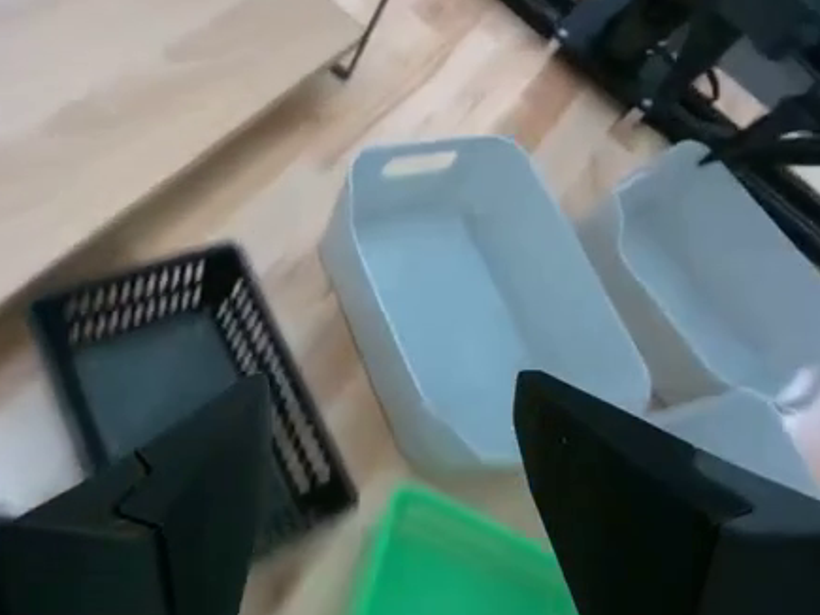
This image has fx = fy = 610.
The along-axis distance from the fingertips to the black meshed basket at x=161, y=332 works out to 23 cm.
I need to move sideways to line up with the black meshed basket at x=161, y=332, and the move is 11 cm to the left.
